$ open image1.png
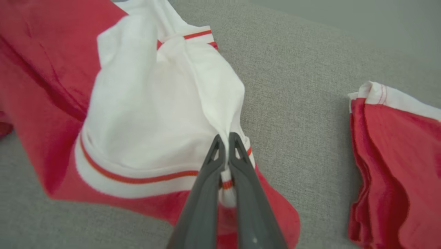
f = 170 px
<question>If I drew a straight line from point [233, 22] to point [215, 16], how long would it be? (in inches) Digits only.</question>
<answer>1.0</answer>
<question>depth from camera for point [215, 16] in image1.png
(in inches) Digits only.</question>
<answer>9.1</answer>
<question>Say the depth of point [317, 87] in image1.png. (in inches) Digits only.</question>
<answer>7.8</answer>
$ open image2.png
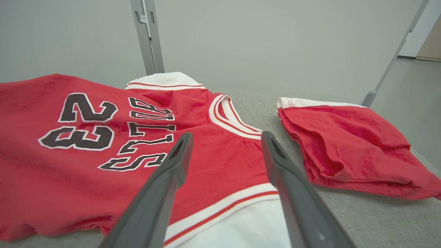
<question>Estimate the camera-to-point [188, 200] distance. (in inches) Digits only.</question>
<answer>6.4</answer>
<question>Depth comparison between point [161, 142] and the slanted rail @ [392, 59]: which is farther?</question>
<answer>slanted rail @ [392, 59]</answer>
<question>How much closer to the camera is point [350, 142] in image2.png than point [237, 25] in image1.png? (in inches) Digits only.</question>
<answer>1.4</answer>
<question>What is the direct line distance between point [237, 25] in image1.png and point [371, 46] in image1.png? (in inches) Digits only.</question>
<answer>8.6</answer>
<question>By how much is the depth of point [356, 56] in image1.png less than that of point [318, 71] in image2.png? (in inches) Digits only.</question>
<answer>18.9</answer>
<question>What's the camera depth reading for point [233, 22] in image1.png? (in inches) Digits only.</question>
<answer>9.1</answer>
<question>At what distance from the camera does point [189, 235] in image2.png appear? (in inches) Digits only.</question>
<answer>5.6</answer>
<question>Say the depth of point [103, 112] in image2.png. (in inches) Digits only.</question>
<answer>8.8</answer>
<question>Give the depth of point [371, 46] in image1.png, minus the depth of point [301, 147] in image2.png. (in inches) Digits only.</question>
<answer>2.0</answer>
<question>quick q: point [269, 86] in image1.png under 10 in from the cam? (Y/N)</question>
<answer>Y.</answer>
